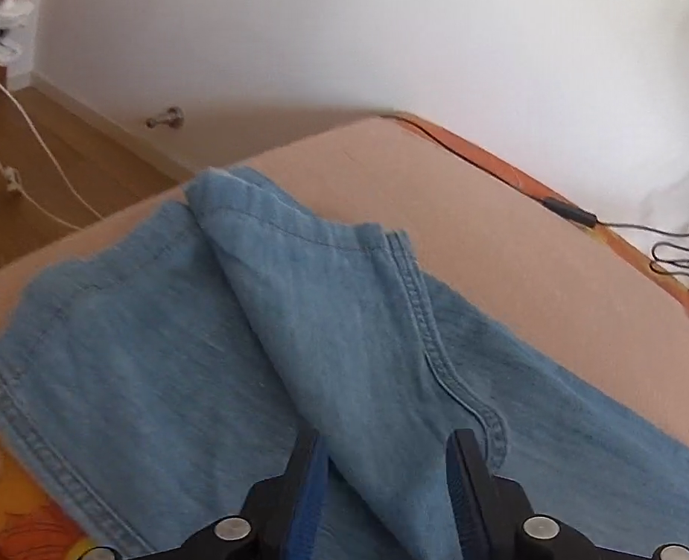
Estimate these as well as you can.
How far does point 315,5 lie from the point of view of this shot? 60.7 centimetres.
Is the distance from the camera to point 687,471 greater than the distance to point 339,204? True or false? False.
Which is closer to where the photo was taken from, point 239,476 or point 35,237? Point 239,476.
